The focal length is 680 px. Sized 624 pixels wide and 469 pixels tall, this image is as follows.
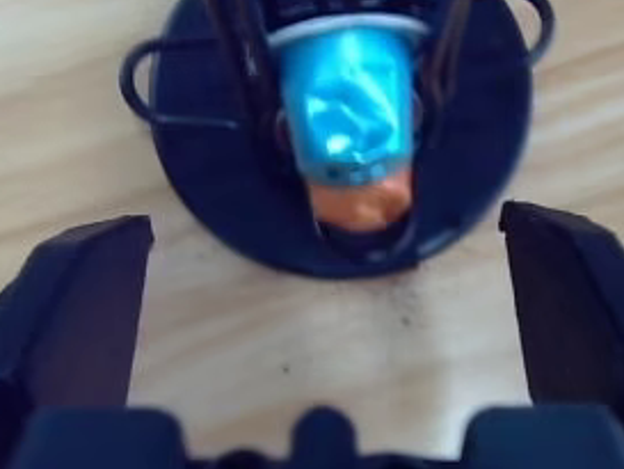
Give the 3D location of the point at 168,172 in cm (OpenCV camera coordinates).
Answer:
(-4.1, -1.7, 19.4)

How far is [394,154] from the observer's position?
0.13m

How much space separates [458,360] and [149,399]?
0.279ft

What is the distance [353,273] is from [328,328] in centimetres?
1.7

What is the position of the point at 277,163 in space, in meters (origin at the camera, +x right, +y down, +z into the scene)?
(-0.009, -0.019, 0.183)

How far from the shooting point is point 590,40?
0.20 meters

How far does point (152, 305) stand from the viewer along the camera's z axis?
192 millimetres

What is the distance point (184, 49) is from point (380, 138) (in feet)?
0.31

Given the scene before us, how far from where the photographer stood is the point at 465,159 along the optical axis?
0.617 ft

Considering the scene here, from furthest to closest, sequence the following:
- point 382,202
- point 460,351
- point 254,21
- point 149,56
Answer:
point 149,56 → point 460,351 → point 382,202 → point 254,21

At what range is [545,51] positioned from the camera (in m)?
0.19

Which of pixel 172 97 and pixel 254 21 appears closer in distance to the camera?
pixel 254 21

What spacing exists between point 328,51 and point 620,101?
0.12 metres

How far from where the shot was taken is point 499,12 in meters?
0.20

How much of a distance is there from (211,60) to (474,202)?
0.09 meters

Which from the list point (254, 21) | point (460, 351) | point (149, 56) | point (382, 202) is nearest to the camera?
point (254, 21)

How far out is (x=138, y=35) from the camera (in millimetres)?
212

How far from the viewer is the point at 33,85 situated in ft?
0.69

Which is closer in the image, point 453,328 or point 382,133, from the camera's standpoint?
point 382,133

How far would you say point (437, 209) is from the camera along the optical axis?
0.19m

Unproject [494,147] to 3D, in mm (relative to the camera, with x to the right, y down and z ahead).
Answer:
(51, -24, 188)

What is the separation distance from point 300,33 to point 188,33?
85mm
